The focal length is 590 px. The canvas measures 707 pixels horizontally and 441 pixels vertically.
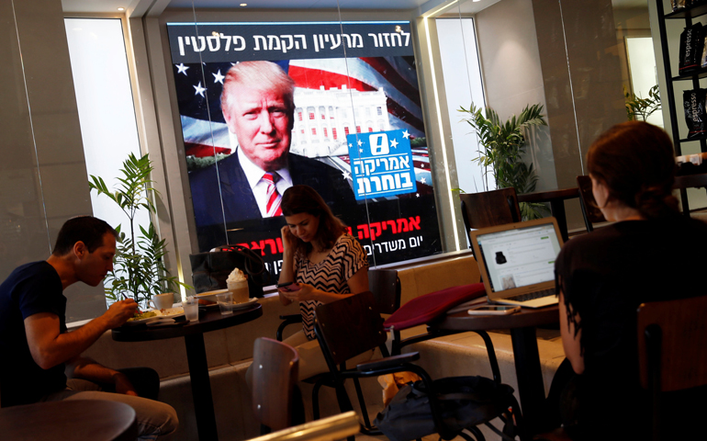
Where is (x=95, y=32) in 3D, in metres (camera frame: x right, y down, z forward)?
(-2.19, -1.59, 4.97)

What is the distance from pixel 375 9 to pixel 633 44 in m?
3.12

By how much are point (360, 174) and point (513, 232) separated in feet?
11.5

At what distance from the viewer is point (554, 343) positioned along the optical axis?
9.73 ft

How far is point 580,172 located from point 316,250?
14.4 feet

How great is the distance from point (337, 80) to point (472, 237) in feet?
12.4

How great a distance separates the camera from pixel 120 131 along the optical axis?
501 centimetres

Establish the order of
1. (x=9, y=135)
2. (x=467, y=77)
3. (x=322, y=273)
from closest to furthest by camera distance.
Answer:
(x=322, y=273), (x=9, y=135), (x=467, y=77)

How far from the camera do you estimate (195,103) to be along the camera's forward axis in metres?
5.11

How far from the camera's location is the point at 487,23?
6.23m

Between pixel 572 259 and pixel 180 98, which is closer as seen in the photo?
pixel 572 259

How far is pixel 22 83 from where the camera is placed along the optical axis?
3943 mm

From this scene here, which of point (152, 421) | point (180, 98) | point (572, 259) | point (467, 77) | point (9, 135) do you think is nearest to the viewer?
point (572, 259)

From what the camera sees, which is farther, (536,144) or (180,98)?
(536,144)

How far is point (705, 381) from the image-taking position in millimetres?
1330

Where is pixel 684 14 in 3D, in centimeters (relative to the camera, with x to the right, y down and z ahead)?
(309, -192, 546)

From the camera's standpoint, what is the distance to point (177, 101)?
201 inches

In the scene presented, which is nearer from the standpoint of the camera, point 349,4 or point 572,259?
point 572,259

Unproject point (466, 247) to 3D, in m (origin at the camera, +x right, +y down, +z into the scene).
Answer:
(1.11, 0.27, 5.75)

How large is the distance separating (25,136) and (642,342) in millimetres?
3944

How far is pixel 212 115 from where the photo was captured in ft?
17.0

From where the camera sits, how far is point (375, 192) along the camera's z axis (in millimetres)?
5574

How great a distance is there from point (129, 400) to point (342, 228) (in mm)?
1347
